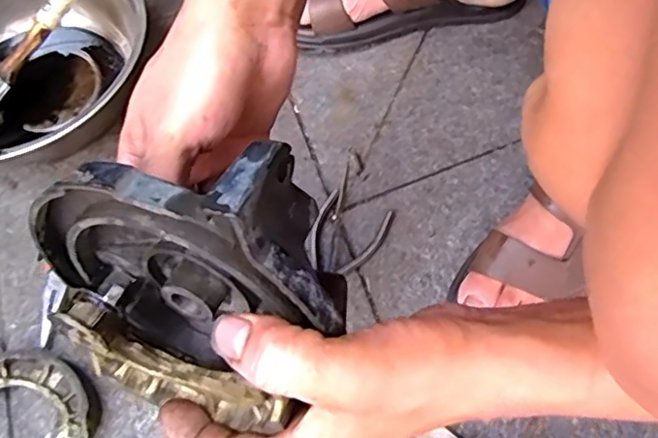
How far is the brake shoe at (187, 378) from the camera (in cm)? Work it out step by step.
Opposite edges: (55, 312), (279, 432)
True span across the line of sight ≈ 12.0 cm
Span in the image = sqrt((279 - 55)^2 + (432 - 312)^2) = 254 px
Focal length ≈ 590 px
Distance = focal length * true span / span in the image = 590 * 12.0 / 254 = 27.9 cm
